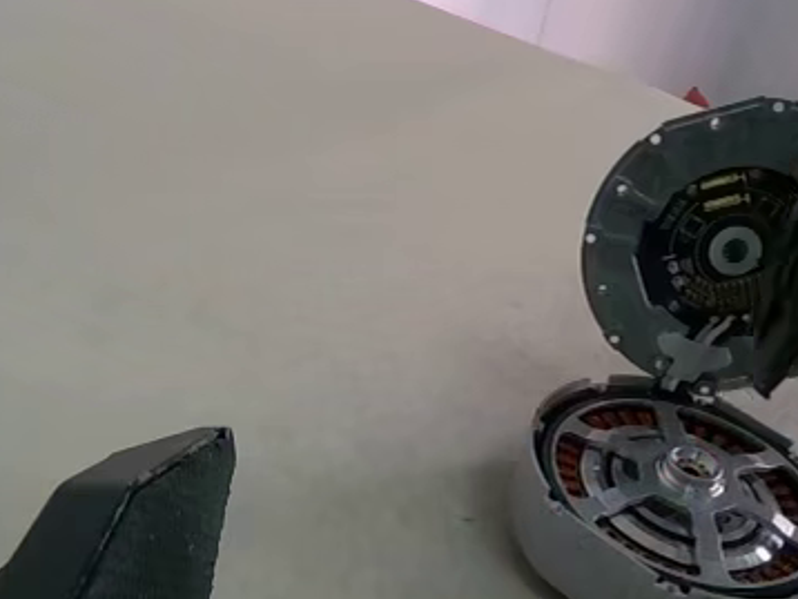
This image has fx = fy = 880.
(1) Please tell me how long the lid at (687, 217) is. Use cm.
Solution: 8.3
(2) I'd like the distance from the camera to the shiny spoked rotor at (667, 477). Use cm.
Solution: 24.7
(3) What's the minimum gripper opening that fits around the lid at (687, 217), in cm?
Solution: 5.1
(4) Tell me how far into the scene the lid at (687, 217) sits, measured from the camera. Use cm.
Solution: 25.4
